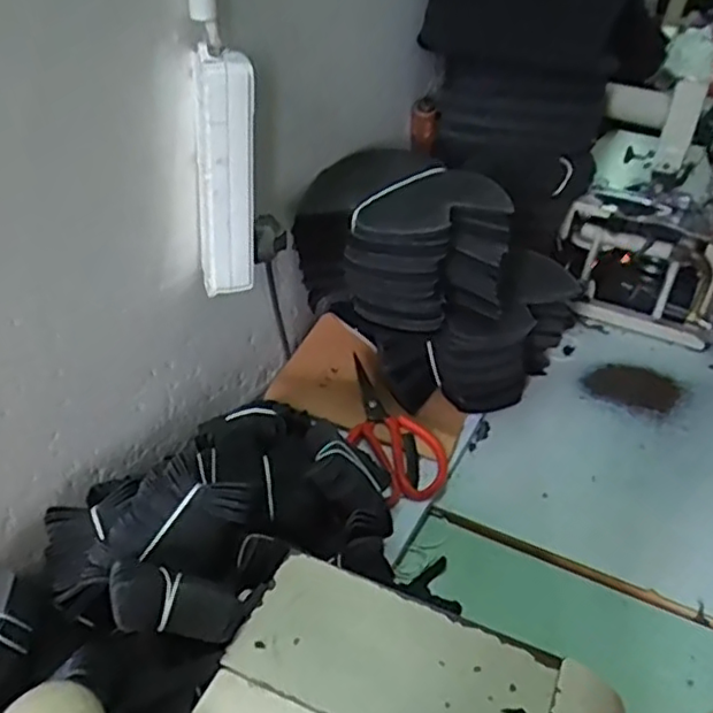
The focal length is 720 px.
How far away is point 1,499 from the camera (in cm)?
47.9

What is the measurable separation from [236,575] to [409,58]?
2.012 ft

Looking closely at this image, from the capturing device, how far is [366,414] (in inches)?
28.83

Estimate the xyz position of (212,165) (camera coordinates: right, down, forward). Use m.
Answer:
(-0.100, -0.133, 0.499)

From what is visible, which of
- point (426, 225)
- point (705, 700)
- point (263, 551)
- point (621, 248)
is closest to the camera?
point (263, 551)

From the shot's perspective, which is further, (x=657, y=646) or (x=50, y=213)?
(x=657, y=646)

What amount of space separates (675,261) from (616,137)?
246 mm

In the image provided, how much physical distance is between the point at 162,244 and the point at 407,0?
41.4 centimetres

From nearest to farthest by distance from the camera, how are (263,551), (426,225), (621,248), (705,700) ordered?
(263,551)
(705,700)
(426,225)
(621,248)

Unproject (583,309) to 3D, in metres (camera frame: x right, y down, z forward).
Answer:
(0.295, -0.060, 0.932)

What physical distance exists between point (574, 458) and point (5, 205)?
1.826ft

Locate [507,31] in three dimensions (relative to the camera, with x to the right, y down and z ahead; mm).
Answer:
(161, -345, 762)

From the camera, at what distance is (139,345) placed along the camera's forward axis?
0.555 meters

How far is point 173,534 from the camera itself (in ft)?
1.558

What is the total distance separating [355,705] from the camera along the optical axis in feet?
1.277

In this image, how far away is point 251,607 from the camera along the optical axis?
17.19 inches

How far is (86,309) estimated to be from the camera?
1.609ft

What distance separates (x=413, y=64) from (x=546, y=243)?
0.262m

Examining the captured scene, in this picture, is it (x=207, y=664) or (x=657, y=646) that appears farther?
(x=657, y=646)

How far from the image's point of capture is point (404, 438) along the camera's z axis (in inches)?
28.33

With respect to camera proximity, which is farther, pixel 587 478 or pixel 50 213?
pixel 587 478

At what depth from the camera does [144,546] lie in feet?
1.556

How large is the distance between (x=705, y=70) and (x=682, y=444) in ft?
1.249
